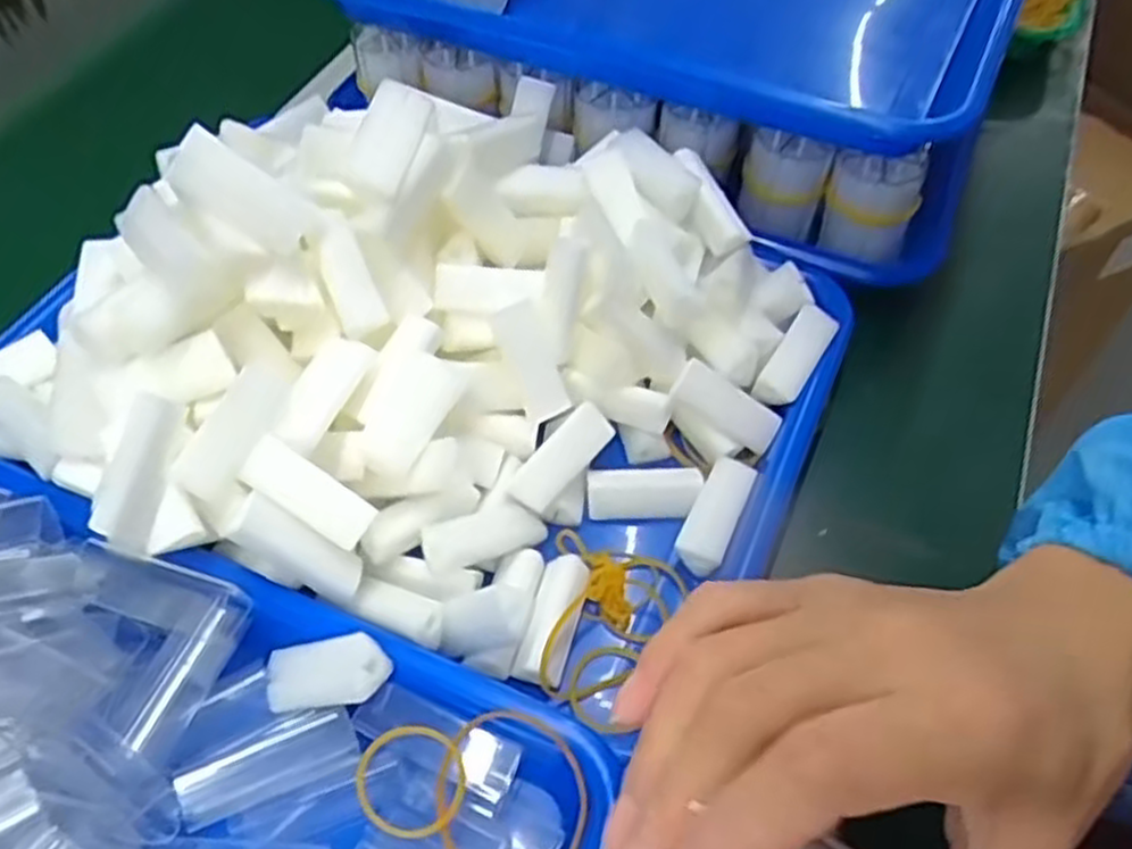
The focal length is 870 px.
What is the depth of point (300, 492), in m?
0.287
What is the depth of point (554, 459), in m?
0.335
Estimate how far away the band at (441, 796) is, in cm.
26.7
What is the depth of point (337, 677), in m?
0.275
